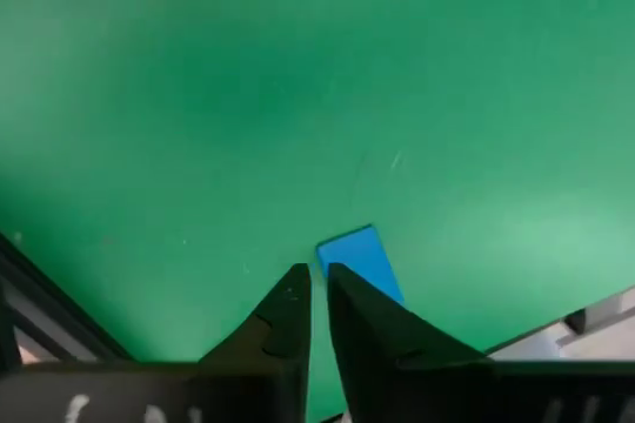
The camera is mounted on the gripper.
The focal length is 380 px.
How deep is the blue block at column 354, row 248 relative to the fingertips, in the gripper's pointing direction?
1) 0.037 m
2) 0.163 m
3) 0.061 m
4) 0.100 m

3) 0.061 m

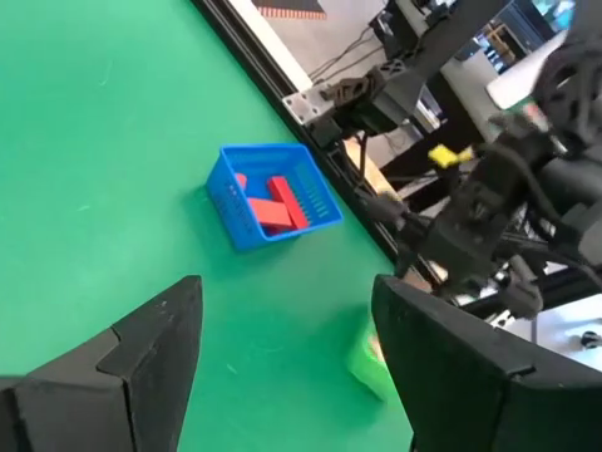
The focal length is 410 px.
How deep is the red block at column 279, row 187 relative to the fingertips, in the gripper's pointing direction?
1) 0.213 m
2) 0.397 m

2) 0.397 m

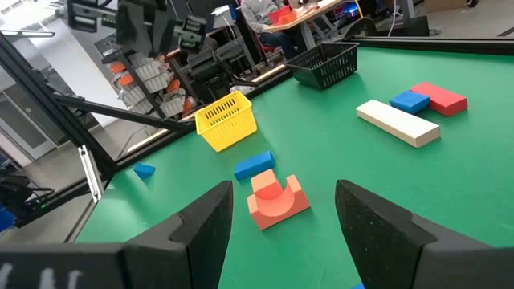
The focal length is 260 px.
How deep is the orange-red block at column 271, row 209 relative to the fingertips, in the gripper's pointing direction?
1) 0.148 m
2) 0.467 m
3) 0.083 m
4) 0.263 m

1) 0.148 m

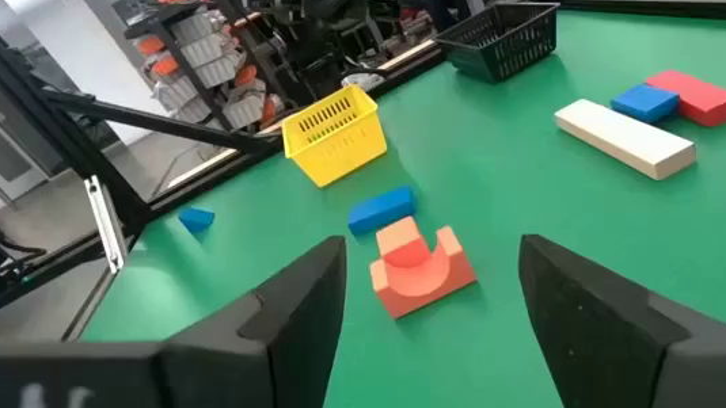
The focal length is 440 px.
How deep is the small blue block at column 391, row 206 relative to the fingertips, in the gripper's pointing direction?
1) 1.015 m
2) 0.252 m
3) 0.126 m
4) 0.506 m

2) 0.252 m

